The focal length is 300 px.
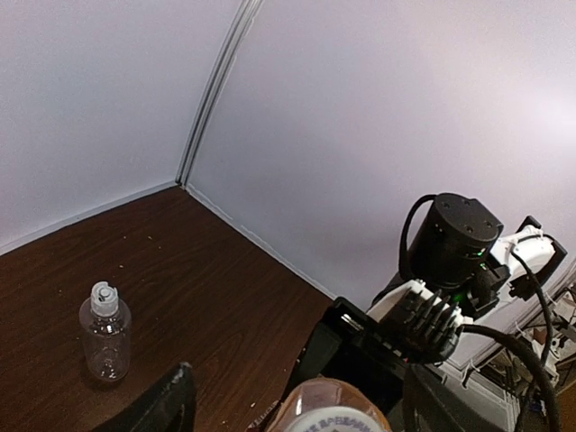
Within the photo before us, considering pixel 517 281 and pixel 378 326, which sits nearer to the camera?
pixel 378 326

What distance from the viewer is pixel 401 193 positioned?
653 mm

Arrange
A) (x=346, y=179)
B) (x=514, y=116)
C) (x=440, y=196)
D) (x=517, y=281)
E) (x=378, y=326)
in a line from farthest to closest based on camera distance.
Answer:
(x=346, y=179) > (x=514, y=116) > (x=517, y=281) > (x=440, y=196) > (x=378, y=326)

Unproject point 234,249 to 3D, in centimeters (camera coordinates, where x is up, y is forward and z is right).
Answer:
(-8.2, 73.6, -13.1)

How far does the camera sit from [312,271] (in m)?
0.811

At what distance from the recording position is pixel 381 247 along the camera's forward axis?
2.331ft

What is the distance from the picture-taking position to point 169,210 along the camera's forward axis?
29.12 inches

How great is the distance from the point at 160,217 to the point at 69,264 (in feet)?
0.878

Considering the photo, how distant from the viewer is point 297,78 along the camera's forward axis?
677 mm

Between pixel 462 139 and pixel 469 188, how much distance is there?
11.0 centimetres

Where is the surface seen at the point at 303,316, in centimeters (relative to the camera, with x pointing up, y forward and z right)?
(-22.3, 65.0, 3.4)

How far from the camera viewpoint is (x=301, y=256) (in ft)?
2.665

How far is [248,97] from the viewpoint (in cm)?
74.5

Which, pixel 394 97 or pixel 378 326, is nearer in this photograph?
pixel 378 326

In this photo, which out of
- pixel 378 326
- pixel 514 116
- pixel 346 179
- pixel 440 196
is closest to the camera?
pixel 378 326

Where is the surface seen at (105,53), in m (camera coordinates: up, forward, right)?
(0.298, 0.433, -0.336)

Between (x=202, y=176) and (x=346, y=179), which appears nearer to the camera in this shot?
(x=346, y=179)

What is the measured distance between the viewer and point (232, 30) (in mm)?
677

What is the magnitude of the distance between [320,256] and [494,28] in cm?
69.9

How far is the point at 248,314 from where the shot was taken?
58.9 centimetres

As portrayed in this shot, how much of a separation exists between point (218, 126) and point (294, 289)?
48.4 cm

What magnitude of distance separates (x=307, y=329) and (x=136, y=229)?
44.3cm

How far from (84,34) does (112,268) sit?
43.4 cm
